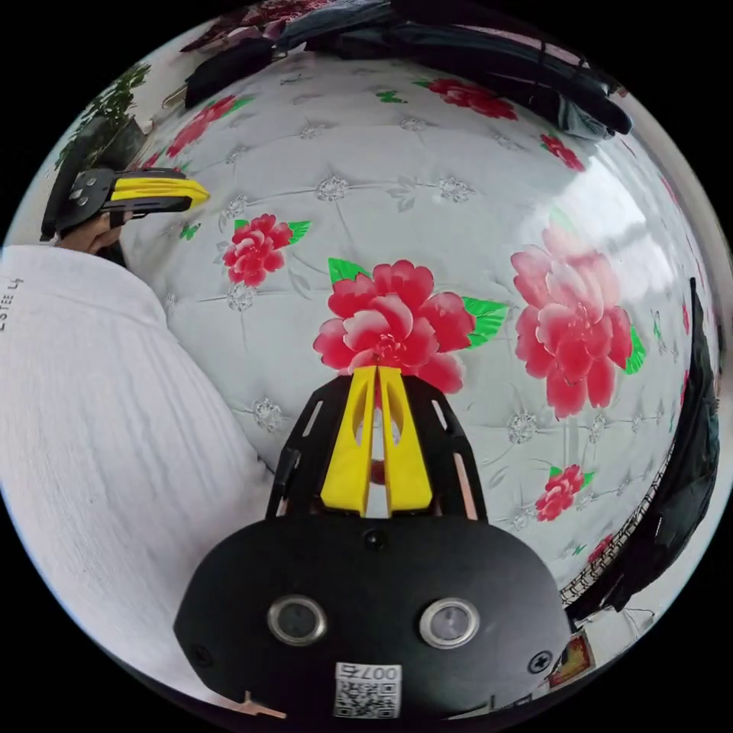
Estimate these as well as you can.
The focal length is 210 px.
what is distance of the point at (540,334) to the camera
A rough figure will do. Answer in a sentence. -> The point at (540,334) is at a depth of 134 mm.
